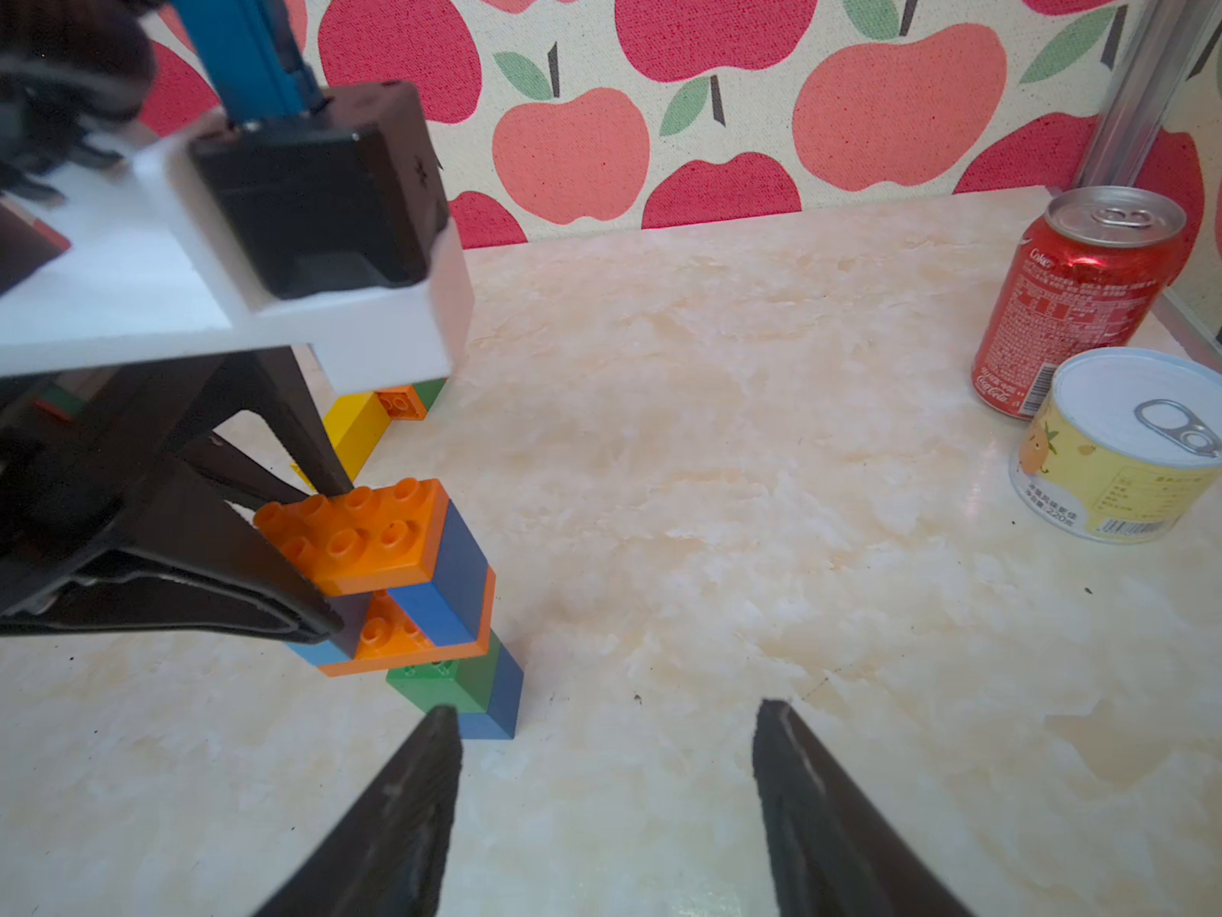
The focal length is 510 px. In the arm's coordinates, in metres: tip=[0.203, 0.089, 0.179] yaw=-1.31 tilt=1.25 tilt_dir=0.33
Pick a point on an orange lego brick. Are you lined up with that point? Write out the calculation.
Orange lego brick: at (362, 542)
Spot straight below the gripper: (683, 879)
Gap right in the image: about -0.078 m
Gap up in the image: about 0.057 m
Image right, in the arm's axes = (cos(yaw), sin(yaw)) = (cos(-1.31), sin(-1.31)) = (0.258, -0.966)
Image up, in the arm's axes = (-sin(yaw), cos(yaw)) = (0.966, 0.258)
Move = gap right * image right + gap up * image up = -0.078 * (0.258, -0.966) + 0.057 * (0.966, 0.258) = (0.035, 0.090) m
New position = tip + move = (0.203, 0.089) + (0.035, 0.090) = (0.238, 0.179) m
Length of the move = sqrt(0.035^2 + 0.090^2) = 0.097 m
Lined up (within 0.02 m)? 0.097 >= 0.02, so no
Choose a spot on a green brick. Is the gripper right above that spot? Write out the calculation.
Green brick: at (454, 682)
Spot straight below the gripper: (683, 879)
Gap right in the image: about -0.085 m
Gap up in the image: about 0.053 m
Image right, in the arm's axes = (cos(yaw), sin(yaw)) = (cos(-1.31), sin(-1.31)) = (0.258, -0.966)
Image up, in the arm's axes = (-sin(yaw), cos(yaw)) = (0.966, 0.258)
Move = gap right * image right + gap up * image up = -0.085 * (0.258, -0.966) + 0.053 * (0.966, 0.258) = (0.029, 0.096) m
New position = tip + move = (0.203, 0.089) + (0.029, 0.096) = (0.232, 0.185) m
Length of the move = sqrt(0.029^2 + 0.096^2) = 0.100 m
Lined up (within 0.02 m)? 0.100 >= 0.02, so no
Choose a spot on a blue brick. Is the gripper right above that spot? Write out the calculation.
Blue brick: at (443, 603)
Spot straight below the gripper: (683, 879)
Gap right in the image: about -0.060 m
Gap up in the image: about 0.049 m
Image right, in the arm's axes = (cos(yaw), sin(yaw)) = (cos(-1.31), sin(-1.31)) = (0.258, -0.966)
Image up, in the arm's axes = (-sin(yaw), cos(yaw)) = (0.966, 0.258)
Move = gap right * image right + gap up * image up = -0.060 * (0.258, -0.966) + 0.049 * (0.966, 0.258) = (0.032, 0.071) m
New position = tip + move = (0.203, 0.089) + (0.032, 0.071) = (0.235, 0.160) m
Length of the move = sqrt(0.032^2 + 0.071^2) = 0.078 m
Lined up (within 0.02 m)? 0.078 >= 0.02, so no
